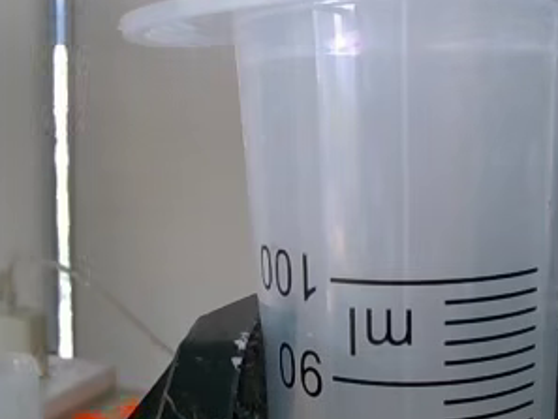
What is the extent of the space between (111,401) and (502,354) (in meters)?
0.68

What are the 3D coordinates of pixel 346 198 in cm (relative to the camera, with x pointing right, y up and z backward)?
(0.7, 0.1, -7.6)

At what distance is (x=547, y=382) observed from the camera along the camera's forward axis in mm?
81

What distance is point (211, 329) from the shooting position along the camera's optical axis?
3.31 inches

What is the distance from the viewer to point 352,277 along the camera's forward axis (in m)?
0.08

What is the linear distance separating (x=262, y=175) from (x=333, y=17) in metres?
0.02

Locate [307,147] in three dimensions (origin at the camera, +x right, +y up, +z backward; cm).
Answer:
(0.3, 0.6, -7.8)

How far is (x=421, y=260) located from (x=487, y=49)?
22 mm

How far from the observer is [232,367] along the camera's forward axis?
7.6cm

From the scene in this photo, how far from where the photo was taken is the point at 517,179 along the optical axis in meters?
0.07

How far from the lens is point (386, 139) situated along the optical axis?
0.07 m

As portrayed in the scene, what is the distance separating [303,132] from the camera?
3.06 inches

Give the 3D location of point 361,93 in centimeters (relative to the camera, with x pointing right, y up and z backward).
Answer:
(0.8, 1.2, -7.5)

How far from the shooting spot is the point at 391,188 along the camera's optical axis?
74 mm

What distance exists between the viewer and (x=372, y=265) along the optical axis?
0.247ft

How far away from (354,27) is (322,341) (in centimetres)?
3.3
